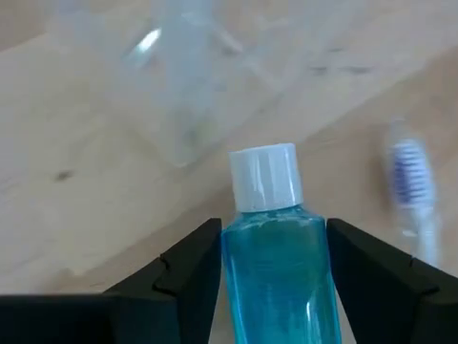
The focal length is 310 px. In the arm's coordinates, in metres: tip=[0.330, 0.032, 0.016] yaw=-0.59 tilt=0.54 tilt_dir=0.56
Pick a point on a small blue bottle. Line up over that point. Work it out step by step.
Small blue bottle: pixel (271, 263)
Going straight down, the gripper lands at: (273, 229)
Error right in the image ≈ -0.006 m
Error up in the image ≈ -0.010 m
Image right, in the arm's axes = (cos(yaw), sin(yaw)) = (cos(-0.59), sin(-0.59)) = (0.831, -0.556)
Image up, in the arm's axes = (-sin(yaw), cos(yaw)) = (0.556, 0.831)
Move = error right × image right + error up × image up = -0.006 × (0.831, -0.556) + (-0.010) × (0.556, 0.831) = (-0.011, -0.005) m
New position = tip + move = (0.330, 0.032) + (-0.011, -0.005) = (0.319, 0.027) m
Distance to move = √((-0.011)² + (-0.005)²) = 0.012 m
Lined up to begin with (within 0.02 m)? 0.012 < 0.02, so yes
